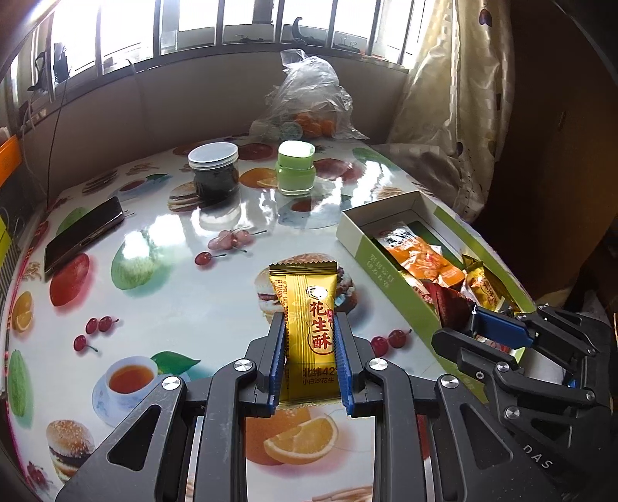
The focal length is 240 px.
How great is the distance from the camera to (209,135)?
18.25 inches

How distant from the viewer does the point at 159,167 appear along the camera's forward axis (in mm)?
361

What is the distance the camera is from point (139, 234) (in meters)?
0.25

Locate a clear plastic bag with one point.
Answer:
[309,100]

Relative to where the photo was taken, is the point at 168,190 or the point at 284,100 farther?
the point at 284,100

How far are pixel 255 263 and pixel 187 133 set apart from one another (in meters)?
0.41

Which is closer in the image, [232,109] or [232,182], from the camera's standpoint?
[232,182]

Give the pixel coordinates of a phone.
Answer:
(83, 234)

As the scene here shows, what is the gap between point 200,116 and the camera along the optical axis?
424 millimetres

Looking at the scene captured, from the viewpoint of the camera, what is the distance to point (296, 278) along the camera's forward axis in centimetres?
13.0

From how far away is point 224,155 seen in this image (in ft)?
0.89

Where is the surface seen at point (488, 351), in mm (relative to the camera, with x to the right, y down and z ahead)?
(93, 47, 89)

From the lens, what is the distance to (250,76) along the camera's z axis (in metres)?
0.41

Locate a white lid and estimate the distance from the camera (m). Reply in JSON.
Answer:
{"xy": [214, 154], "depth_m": 0.273}

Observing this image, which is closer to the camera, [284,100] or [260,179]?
[260,179]

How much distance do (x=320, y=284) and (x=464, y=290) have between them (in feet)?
0.55

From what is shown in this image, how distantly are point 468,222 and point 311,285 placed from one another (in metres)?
0.67

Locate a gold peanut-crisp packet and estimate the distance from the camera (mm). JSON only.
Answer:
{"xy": [309, 309], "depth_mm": 115}

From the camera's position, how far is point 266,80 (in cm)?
43.3

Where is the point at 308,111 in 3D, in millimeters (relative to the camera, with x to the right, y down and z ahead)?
(2, -292, 402)

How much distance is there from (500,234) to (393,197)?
78.9 cm

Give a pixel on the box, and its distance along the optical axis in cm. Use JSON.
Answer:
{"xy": [371, 267], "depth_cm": 23.1}

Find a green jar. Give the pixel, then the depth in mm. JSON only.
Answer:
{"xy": [296, 166], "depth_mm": 287}
